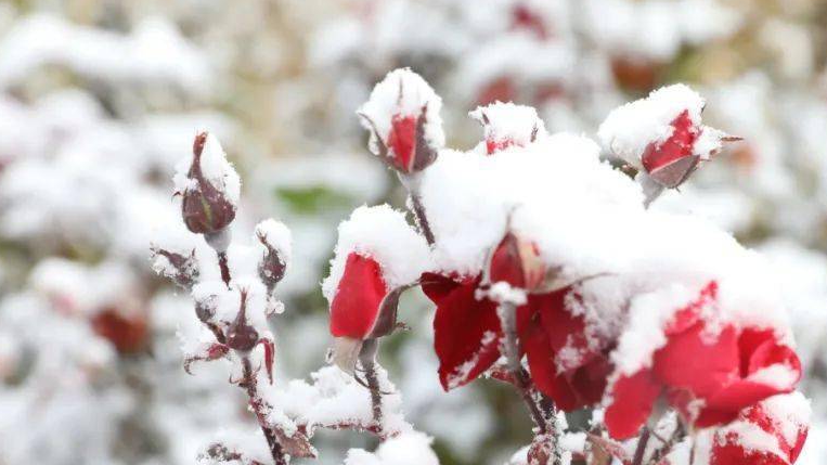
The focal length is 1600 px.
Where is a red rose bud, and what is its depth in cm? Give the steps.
Location: (670, 140)
Edges: (598, 132), (736, 139)
Size in pixels = √((736 - 598)² + (139 - 132)²) = 138 px
True size ≈ 4.4 cm
Depth = focal length × true size / size in pixels = 1600 × 4.4 / 138 = 51.0 cm
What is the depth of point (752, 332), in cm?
47.9
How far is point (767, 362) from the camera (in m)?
0.478
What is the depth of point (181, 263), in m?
0.550
